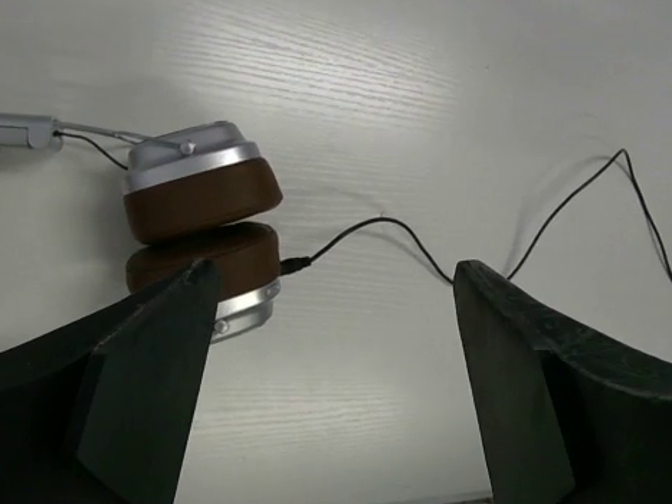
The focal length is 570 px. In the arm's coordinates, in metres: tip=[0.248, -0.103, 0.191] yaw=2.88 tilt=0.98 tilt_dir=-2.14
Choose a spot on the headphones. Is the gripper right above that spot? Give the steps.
Headphones: pixel (202, 195)
Going straight down, the gripper lands at: (234, 249)
Error right in the picture ≈ -0.015 m
Error up in the picture ≈ 0.025 m
Picture right, in the arm's axes = (cos(yaw), sin(yaw)) = (cos(2.88), sin(2.88)) = (-0.966, 0.259)
Picture up, in the arm's axes = (-sin(yaw), cos(yaw)) = (-0.259, -0.966)
Move = error right × picture right + error up × picture up = -0.015 × (-0.966, 0.259) + 0.025 × (-0.259, -0.966) = (0.008, -0.028) m
New position = tip + move = (0.248, -0.103) + (0.008, -0.028) = (0.256, -0.131) m
Distance to move = √(0.008² + (-0.028)²) = 0.029 m
Lined up (within 0.02 m)? 0.029 ≥ 0.02, so no
